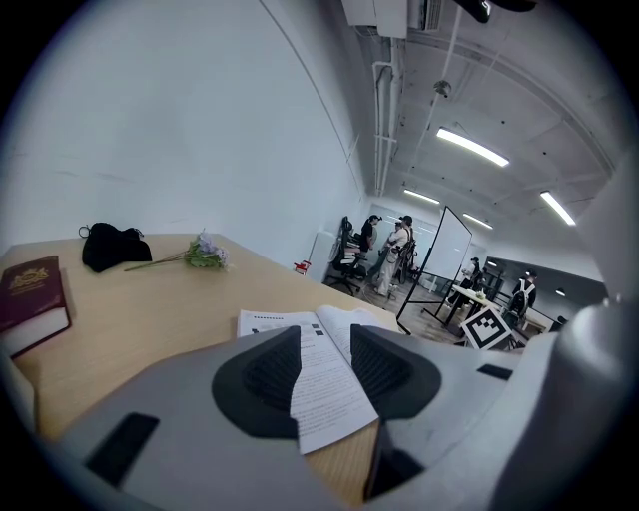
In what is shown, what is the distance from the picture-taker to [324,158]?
1.64m

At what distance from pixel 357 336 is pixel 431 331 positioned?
9.155 feet

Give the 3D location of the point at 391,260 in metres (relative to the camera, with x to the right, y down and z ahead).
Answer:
(1.294, 0.140, 2.672)

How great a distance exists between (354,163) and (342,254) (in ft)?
6.05

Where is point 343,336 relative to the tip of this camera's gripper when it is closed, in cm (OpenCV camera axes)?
(3.6, 11.7, 17.4)

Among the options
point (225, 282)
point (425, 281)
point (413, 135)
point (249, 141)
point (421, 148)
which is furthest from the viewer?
point (425, 281)

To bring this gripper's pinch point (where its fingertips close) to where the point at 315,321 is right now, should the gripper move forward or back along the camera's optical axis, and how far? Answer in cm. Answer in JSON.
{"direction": "forward", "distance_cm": 22.5}

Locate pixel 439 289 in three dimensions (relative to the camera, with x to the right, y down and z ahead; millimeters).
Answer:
(4024, 1256, 4352)

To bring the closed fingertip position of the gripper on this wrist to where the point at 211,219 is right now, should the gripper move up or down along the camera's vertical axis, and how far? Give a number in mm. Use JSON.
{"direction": "up", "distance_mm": 248}

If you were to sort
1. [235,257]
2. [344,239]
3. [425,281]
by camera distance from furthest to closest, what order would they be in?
[425,281], [344,239], [235,257]

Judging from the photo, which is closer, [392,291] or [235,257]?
[235,257]

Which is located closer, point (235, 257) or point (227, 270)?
point (227, 270)

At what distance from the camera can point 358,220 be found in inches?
195.17

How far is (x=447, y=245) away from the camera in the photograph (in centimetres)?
174.1

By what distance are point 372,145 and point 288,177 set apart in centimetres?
298.9

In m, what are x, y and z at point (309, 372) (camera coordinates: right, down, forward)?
(-0.021, 0.187, 0.200)

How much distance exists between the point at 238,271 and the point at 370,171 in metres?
4.71

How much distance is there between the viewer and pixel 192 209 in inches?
23.63

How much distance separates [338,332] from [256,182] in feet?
3.38

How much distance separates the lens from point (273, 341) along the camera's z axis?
82 mm

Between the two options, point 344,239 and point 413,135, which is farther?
point 413,135

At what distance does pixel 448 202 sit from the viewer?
4149mm

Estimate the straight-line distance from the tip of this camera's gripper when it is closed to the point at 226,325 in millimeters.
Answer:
251

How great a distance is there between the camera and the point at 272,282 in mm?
480

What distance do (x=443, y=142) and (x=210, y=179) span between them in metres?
4.44

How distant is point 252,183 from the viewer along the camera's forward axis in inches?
35.38

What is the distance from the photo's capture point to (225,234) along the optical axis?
0.86 metres
